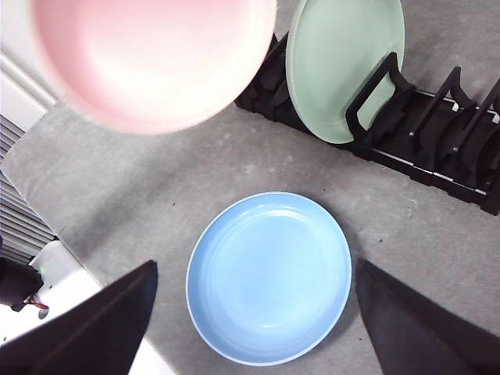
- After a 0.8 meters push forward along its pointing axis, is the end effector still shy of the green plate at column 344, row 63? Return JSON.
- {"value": false}
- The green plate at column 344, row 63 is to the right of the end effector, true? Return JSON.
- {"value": true}
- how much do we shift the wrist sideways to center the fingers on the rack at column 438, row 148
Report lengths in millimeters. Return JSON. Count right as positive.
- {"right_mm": 208}
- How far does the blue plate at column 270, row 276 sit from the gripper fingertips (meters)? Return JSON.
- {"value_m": 0.298}
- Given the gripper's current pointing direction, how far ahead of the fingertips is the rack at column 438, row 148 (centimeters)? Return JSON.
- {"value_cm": 28.8}
